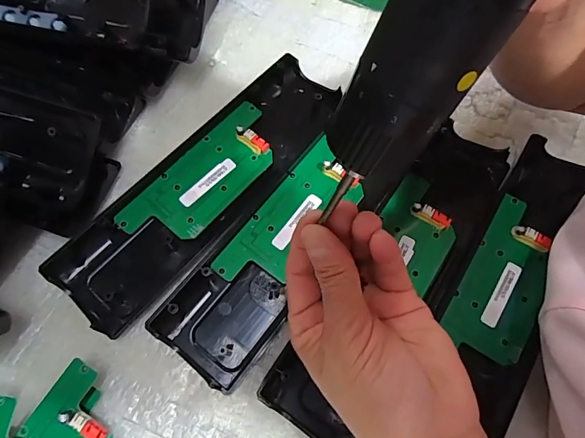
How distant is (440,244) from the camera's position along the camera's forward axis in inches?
10.87

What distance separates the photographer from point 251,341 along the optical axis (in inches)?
10.14

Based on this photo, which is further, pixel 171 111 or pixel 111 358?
pixel 171 111

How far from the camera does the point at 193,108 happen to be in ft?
1.058

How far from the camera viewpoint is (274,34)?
1.172ft

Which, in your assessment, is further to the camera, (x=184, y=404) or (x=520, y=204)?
(x=520, y=204)

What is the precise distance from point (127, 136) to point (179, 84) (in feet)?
0.216

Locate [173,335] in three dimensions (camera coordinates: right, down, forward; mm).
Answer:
(-78, 77, 253)

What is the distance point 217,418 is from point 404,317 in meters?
0.136

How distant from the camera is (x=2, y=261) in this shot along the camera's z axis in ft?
0.872

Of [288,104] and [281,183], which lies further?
[288,104]

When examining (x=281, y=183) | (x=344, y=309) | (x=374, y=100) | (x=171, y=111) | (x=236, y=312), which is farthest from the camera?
(x=171, y=111)

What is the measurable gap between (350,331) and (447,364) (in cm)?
5.2

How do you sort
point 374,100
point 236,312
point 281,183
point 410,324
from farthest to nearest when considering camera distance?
1. point 281,183
2. point 236,312
3. point 410,324
4. point 374,100

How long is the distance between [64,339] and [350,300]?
7.84 inches

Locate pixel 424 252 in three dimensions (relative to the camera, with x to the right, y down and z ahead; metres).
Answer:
(0.094, 0.024, 0.275)

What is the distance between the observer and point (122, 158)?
30.5 centimetres

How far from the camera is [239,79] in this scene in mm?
334

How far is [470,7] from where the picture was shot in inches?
3.70

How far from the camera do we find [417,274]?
268 millimetres

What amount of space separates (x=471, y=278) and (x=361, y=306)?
0.452 feet

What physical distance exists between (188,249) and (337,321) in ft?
0.478

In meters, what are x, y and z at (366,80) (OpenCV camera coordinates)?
(0.023, -0.042, 0.117)
